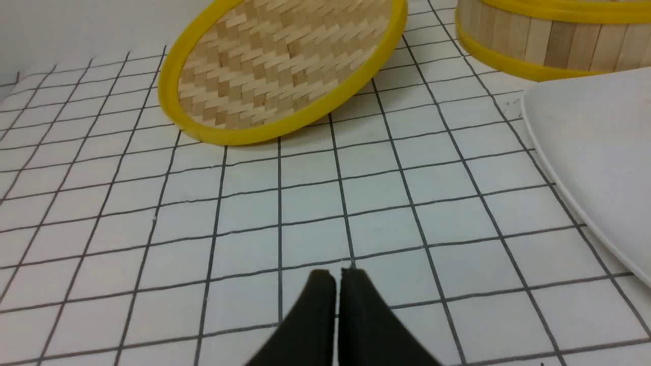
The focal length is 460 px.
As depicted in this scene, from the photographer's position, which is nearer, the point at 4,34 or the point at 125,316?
the point at 125,316

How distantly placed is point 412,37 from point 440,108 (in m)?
0.144

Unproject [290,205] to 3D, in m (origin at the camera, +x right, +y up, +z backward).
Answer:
(-0.028, -0.013, -0.344)

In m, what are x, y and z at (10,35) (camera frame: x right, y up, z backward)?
(-0.383, 0.185, -0.556)

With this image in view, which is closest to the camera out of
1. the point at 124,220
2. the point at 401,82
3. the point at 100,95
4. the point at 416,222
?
the point at 416,222

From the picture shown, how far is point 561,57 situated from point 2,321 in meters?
0.469

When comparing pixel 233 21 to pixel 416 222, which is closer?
pixel 416 222

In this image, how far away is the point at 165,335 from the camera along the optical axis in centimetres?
27.4

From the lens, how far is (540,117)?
0.364 metres

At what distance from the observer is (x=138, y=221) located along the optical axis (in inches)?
13.78

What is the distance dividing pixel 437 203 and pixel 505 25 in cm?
19.7

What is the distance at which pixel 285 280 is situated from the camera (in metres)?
0.294

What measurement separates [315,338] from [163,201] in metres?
0.311

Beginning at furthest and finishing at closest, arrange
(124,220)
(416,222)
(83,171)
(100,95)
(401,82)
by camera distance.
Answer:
(100,95)
(401,82)
(83,171)
(124,220)
(416,222)

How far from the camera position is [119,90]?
0.513 m

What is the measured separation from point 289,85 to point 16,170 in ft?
0.858

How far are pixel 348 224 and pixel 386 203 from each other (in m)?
0.034

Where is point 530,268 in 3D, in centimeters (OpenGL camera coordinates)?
(12.2, -4.8, -27.8)

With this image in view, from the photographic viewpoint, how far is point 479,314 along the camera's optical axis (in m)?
0.260

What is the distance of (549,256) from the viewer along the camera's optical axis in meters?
0.283

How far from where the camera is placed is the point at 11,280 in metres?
0.321

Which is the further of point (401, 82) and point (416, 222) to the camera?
point (401, 82)

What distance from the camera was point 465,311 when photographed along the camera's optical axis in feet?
0.861
